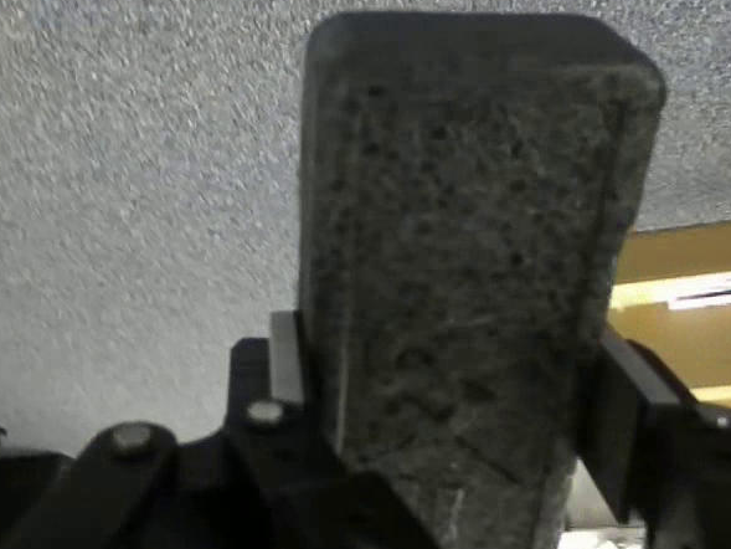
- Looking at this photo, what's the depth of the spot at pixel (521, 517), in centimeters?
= 16.5
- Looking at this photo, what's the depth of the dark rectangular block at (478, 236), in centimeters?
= 14.1
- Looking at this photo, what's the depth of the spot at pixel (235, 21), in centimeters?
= 150.5
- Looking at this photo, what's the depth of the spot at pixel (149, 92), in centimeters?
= 166.7
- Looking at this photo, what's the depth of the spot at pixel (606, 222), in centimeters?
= 14.3
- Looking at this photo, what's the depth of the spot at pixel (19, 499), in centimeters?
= 375.8
